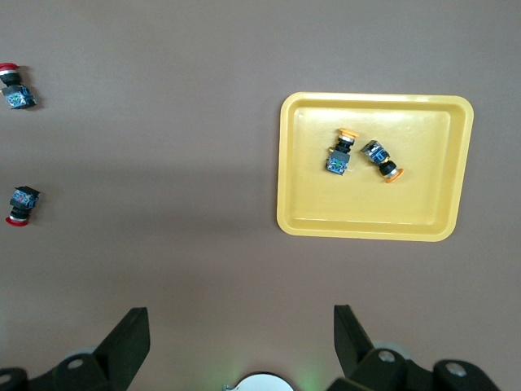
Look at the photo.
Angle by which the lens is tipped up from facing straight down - 14°
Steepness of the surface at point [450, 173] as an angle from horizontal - 50°
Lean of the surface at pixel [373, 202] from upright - 89°
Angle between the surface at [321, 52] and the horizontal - 0°
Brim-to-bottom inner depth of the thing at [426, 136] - 2 cm
